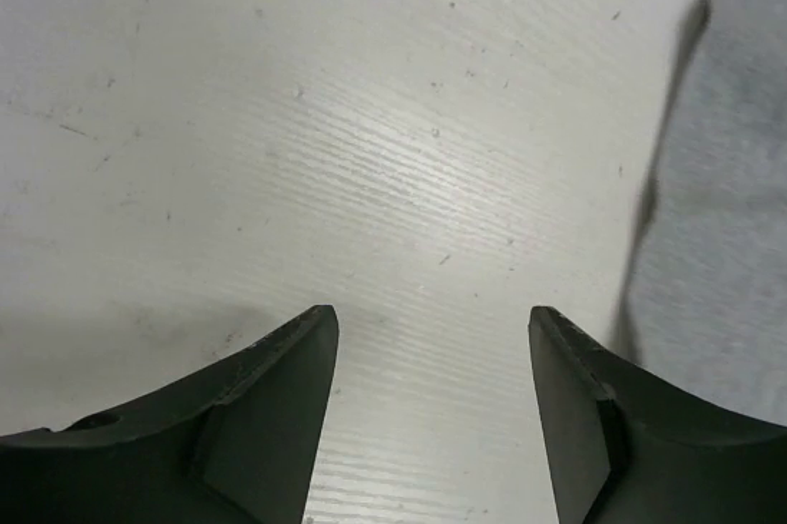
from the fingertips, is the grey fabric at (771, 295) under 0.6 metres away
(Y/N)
Y.
